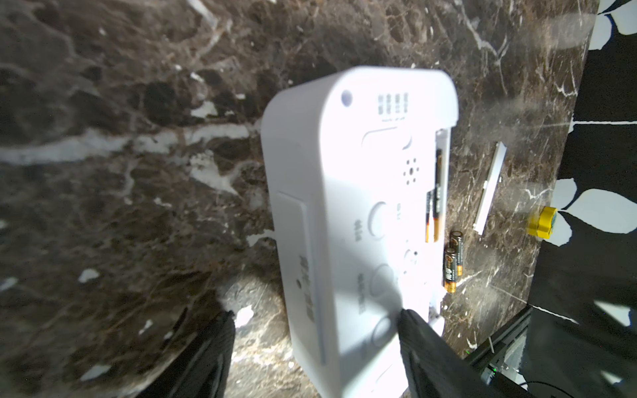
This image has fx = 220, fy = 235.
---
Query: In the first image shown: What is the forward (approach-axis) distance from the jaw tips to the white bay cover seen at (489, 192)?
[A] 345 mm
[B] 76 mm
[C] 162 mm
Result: C
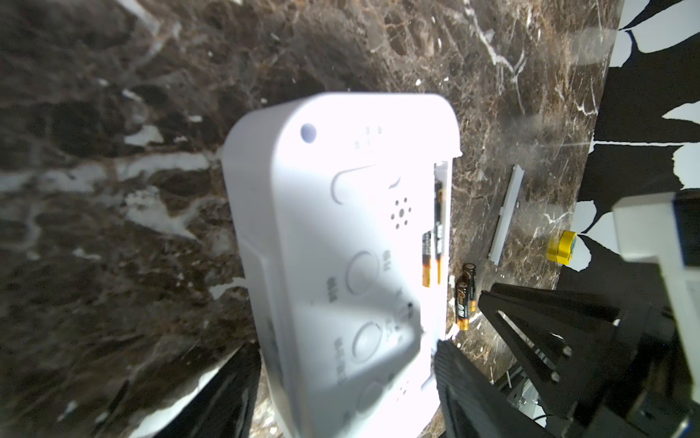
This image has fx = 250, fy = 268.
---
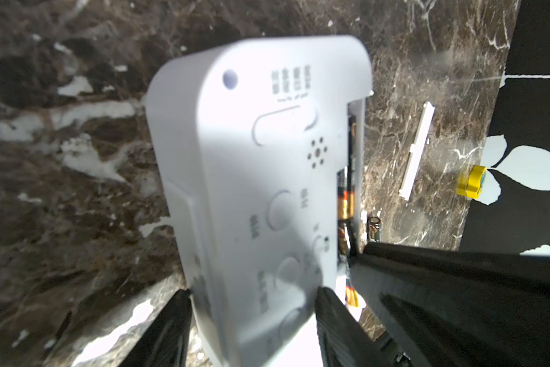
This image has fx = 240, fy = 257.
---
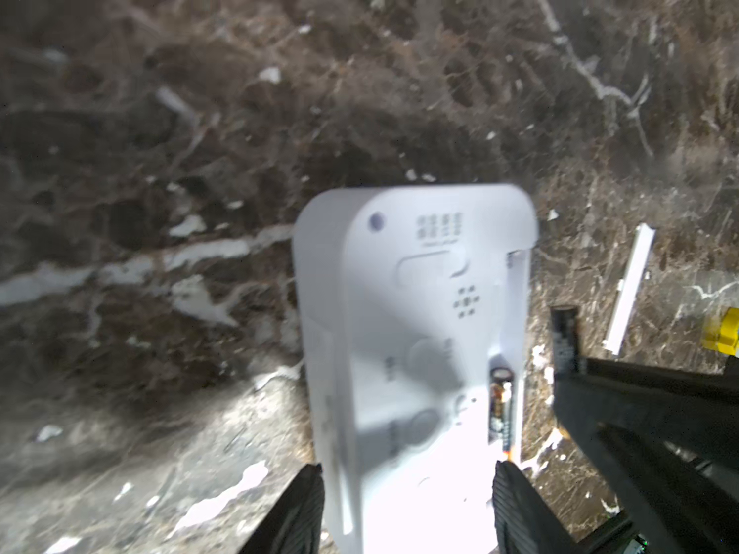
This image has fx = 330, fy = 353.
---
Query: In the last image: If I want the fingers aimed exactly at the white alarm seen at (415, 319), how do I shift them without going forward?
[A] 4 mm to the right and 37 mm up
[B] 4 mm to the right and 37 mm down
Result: A
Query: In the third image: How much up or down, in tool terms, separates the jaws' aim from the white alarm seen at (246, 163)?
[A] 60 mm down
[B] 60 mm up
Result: B
